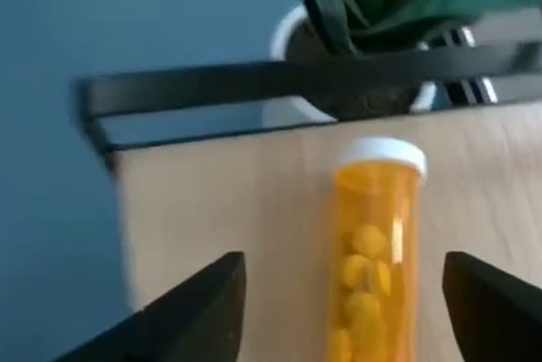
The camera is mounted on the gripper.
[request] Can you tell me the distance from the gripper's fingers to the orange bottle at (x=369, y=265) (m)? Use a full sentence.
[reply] From the end effector fingertips to the orange bottle at (x=369, y=265) it is 0.011 m.
